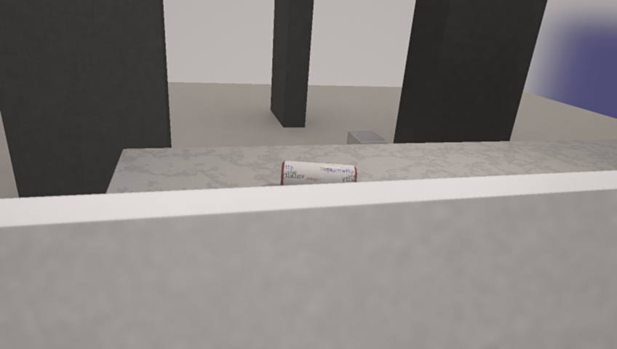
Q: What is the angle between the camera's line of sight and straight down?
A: 68°.
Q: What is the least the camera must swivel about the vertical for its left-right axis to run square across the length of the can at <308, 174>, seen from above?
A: 88°.
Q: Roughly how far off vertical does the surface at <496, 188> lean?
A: 90°.
